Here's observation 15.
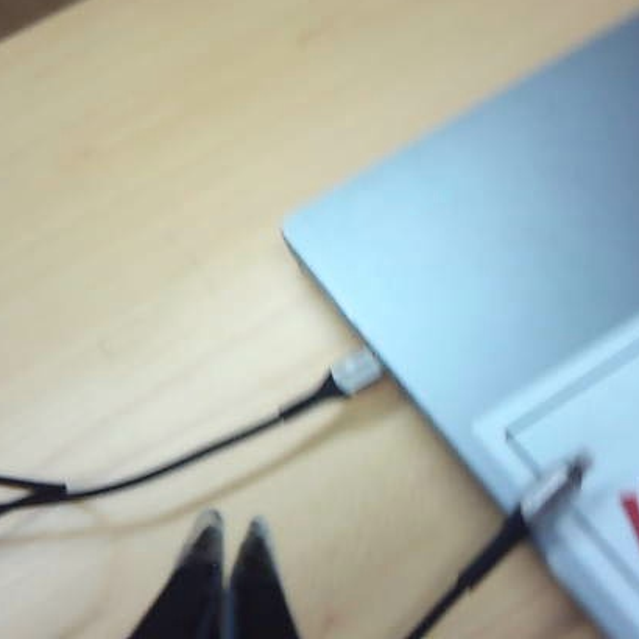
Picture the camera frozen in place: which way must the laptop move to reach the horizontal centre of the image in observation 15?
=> left
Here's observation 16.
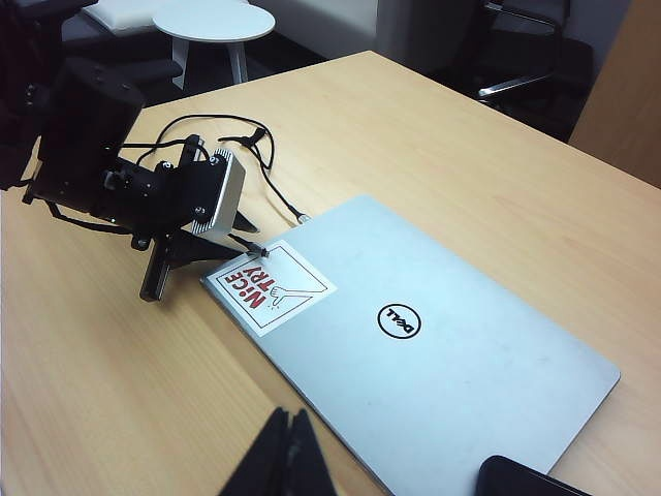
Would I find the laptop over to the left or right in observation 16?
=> right
